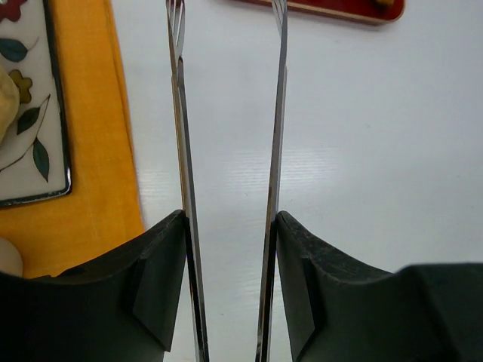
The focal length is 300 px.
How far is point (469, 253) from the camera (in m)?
0.363
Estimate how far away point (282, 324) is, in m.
0.305
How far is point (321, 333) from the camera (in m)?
0.074
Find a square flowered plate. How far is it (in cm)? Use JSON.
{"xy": [34, 146], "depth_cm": 25.4}
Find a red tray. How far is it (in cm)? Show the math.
Location: (367, 11)
Edges: (308, 12), (402, 12)
Size in the image = 402 - 308 = 94 px
Real size ≈ 11.4 cm
Distance = focal length · real size / size in the image = 300 · 11.4 / 94 = 36.4 cm
